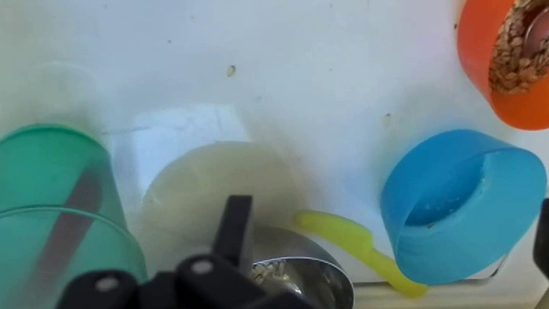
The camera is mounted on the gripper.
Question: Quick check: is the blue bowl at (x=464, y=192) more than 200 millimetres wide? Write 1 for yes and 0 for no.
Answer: 0

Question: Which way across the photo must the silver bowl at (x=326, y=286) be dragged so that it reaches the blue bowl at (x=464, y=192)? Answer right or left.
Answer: Right

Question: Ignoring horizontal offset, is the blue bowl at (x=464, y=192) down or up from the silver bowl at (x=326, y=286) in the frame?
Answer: Up

